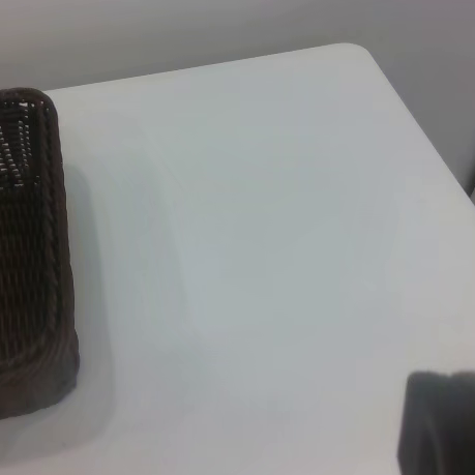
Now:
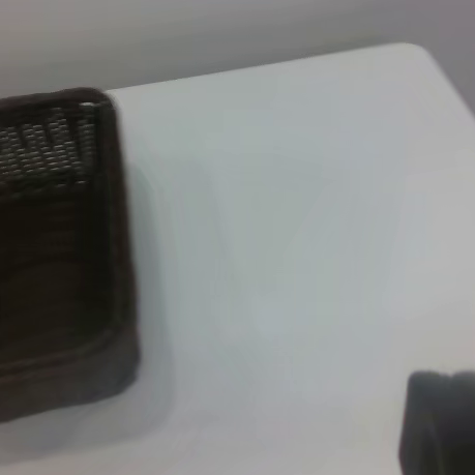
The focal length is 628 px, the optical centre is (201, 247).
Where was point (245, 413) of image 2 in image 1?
[188, 416]
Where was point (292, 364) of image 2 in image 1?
[234, 365]
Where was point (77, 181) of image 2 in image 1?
[14, 184]
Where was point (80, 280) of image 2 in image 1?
[17, 287]
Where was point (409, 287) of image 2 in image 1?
[348, 283]
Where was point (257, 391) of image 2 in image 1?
[199, 394]
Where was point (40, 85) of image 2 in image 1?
out of view
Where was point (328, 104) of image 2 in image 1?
[269, 103]
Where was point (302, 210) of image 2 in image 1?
[244, 210]
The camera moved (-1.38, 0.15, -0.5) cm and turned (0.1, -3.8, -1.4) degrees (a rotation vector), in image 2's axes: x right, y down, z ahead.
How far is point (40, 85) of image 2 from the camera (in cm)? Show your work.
In image 1: out of view, so can't triangulate
Depth ≈ 74.4 cm
